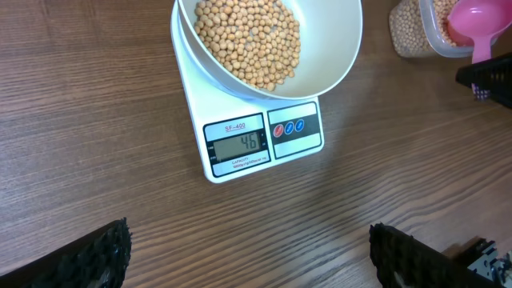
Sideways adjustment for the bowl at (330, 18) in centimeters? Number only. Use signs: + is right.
7.4
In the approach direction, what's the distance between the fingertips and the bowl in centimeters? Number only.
21.9
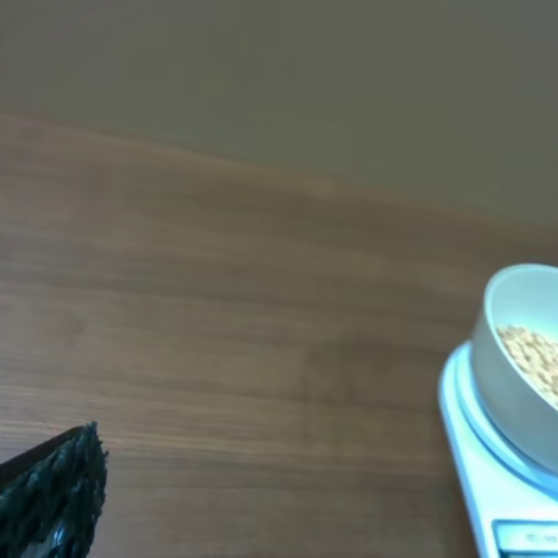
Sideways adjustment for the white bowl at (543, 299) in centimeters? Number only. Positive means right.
15.3
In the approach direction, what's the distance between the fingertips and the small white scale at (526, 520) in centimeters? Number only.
14.4
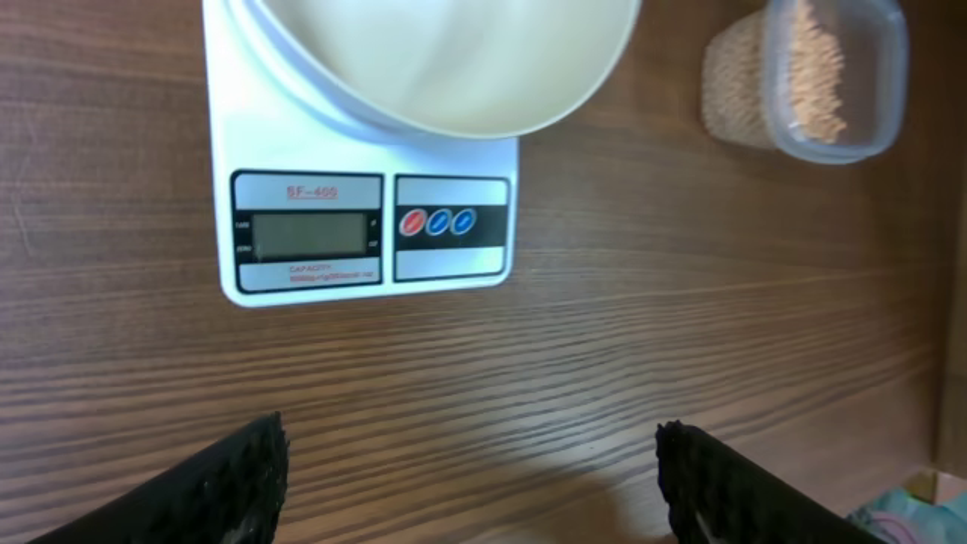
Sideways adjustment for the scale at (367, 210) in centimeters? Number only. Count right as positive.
-5.6
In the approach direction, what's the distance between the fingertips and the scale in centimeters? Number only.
15.7
